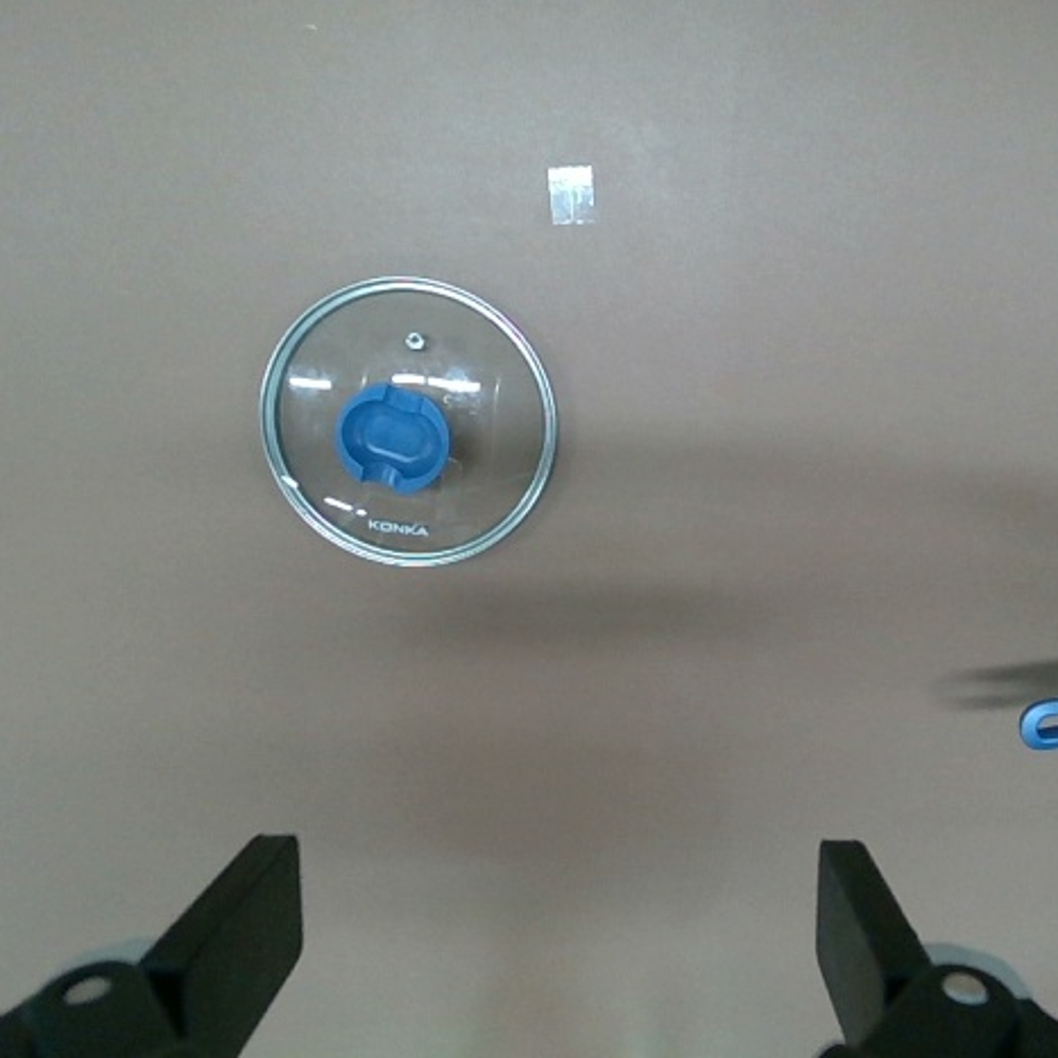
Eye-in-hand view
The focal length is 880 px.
how wide would u say the lid is
[centimetres]
Answer: Around 17.3 centimeters
What's the z-distance of the lid from the camera? [centimetres]
Answer: Around 46.9 centimeters
